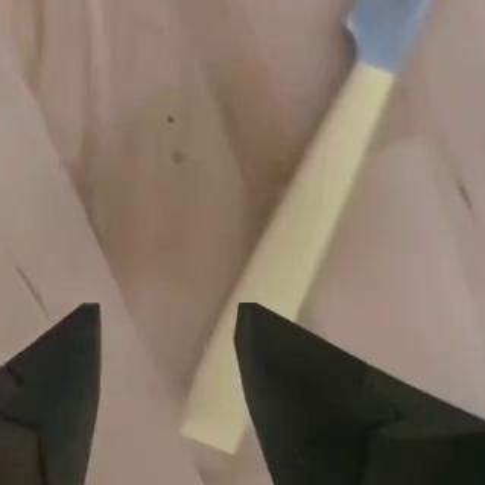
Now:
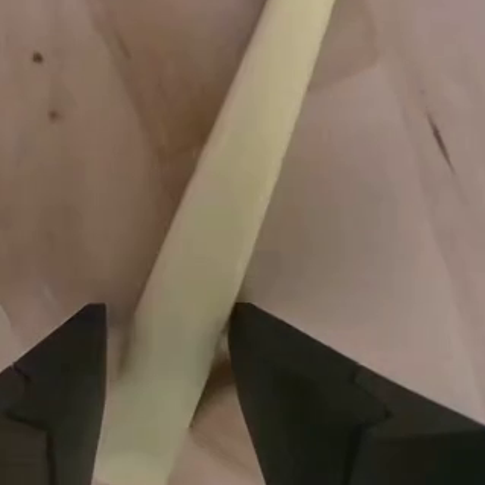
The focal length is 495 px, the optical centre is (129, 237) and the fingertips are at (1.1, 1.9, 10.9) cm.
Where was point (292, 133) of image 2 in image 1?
[351, 185]
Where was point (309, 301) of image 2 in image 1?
[358, 306]
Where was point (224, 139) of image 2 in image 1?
[300, 186]
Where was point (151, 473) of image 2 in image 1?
[227, 433]
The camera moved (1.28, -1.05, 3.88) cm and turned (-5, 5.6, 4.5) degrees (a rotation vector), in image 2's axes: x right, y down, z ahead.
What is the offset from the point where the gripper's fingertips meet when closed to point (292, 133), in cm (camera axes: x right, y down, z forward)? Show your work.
In image 1: (351, 185)
Lens distortion: small
With the camera's turn undone = (351, 185) rotated by (5, -5.6, -4.5) degrees = (292, 129)
Disparity in y = 129 − 133 = -4 px, too small to triangulate
Depth ≈ 9.7 cm
Right of the camera = (x − centre x) × depth / focal length = (292 − 129) × 9.7 / 495 = 3.2 cm
Down from the camera = (y − centre y) × depth / focal length = (133 − 237) × 9.7 / 495 = -2.0 cm
Offset = (right, down, depth) − fingertips = (3.2, -2.0, 9.7) − (1.1, 1.9, 10.9) = (2.1, -3.9, -1.2) cm
If I closed now, would that point be between the fingertips? no
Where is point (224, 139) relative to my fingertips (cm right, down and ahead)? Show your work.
In image 1: (300, 186)
Lens distortion: small
With the camera's turn undone = (300, 186) rotated by (5, -5.6, -4.5) degrees = (243, 133)
Disparity in x = 243 − 224 = 19 px
Pixels from centre = 243 − 129 = 114 px
Depth = (focal length × move right − pixels from centre × move ahead) / disparity = (495 × 1.28 − 114 × 3.88) / 19 = (633.6 − 442.32) / 19 = 191.28 / 19 = 10.1 cm
Right of the camera = (x − centre x) × depth / focal length = (224 − 129) × 10.1 / 495 = 1.9 cm
Down from the camera = (y − centre y) × depth / focal length = (139 − 237) × 10.1 / 495 = -2.0 cm
Offset = (right, down, depth) − fingertips = (1.9, -2.0, 10.1) − (1.1, 1.9, 10.9) = (0.8, -3.9, -0.8) cm
If I closed now, would that point be between the fingertips? no
